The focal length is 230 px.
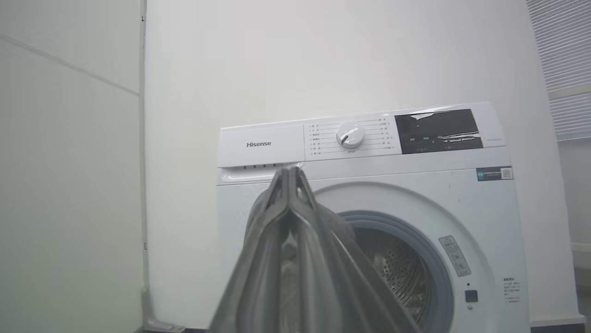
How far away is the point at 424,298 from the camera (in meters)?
0.47

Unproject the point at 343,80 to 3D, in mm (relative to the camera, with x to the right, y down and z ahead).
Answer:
(235, -374, 1069)

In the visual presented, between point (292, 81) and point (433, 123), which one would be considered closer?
point (433, 123)

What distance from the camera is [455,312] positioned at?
1.408ft

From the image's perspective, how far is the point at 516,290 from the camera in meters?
0.40

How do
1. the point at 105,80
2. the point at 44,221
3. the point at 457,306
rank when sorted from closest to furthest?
the point at 457,306 < the point at 44,221 < the point at 105,80

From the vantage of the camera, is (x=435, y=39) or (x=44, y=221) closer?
(x=44, y=221)

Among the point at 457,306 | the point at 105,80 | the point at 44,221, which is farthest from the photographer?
the point at 105,80

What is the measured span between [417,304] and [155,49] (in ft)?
5.16

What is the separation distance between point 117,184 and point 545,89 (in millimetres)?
1964

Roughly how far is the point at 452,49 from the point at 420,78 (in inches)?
7.76

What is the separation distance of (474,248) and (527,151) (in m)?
0.86

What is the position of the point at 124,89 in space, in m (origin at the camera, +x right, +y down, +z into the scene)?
(-0.818, -0.344, 1.076)

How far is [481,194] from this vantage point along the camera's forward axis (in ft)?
1.39

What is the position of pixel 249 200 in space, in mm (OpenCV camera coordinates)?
(-94, 86, 486)

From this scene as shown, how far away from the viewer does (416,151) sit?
0.46 meters

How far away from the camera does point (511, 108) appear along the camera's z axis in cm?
95.4

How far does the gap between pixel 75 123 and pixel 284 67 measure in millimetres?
896

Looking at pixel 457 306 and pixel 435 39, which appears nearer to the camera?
pixel 457 306

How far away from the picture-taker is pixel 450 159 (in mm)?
441

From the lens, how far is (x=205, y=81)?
3.850 ft

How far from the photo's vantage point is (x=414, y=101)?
1.01 metres

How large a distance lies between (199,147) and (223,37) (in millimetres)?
589
